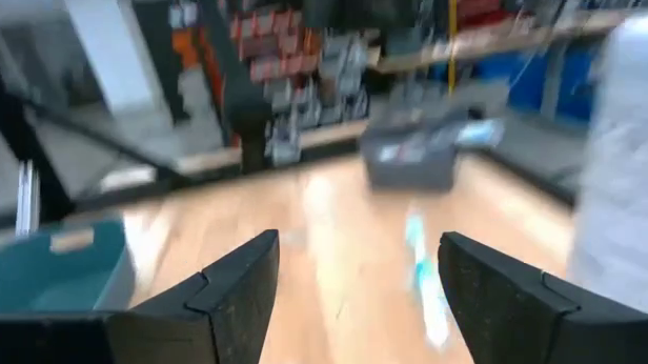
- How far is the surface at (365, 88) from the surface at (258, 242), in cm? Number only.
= 225.9
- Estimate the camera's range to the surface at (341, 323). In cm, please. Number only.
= 30.2
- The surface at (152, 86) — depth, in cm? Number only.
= 452.7
